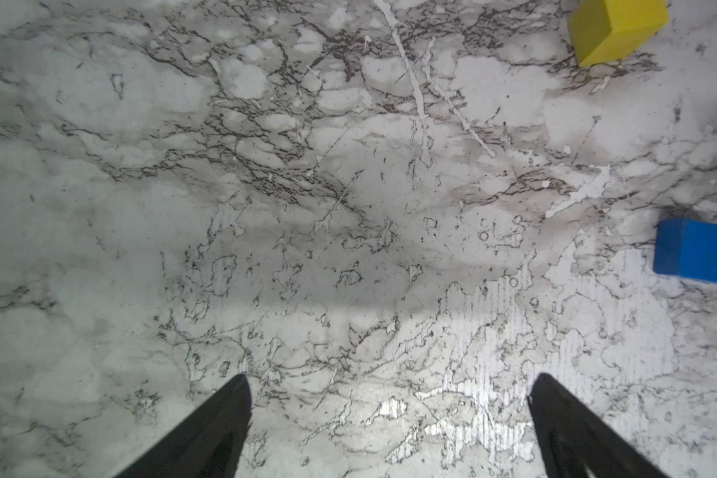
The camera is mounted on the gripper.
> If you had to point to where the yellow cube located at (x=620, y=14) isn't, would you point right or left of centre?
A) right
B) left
B) left
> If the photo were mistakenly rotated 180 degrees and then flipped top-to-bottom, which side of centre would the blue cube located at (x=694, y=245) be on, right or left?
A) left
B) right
A) left
